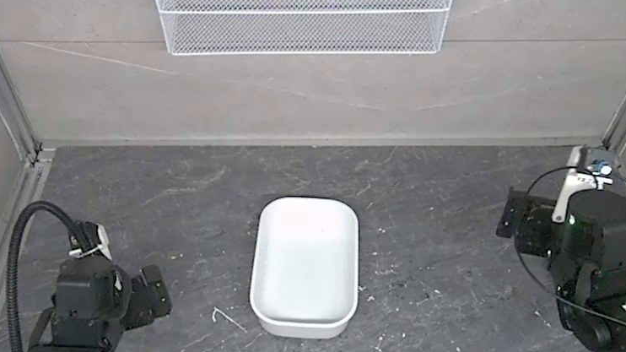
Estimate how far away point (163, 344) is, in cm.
95.7
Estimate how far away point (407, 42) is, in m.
0.972
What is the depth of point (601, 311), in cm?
58.5
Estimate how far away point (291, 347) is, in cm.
95.6
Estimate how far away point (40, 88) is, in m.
1.159
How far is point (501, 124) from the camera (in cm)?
124.5
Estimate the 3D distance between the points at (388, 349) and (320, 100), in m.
0.489
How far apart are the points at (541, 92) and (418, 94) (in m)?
0.235
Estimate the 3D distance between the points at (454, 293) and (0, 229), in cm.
83.8
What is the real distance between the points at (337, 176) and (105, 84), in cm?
47.2
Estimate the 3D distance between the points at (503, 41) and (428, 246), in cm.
38.4
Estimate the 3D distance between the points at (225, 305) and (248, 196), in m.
0.233
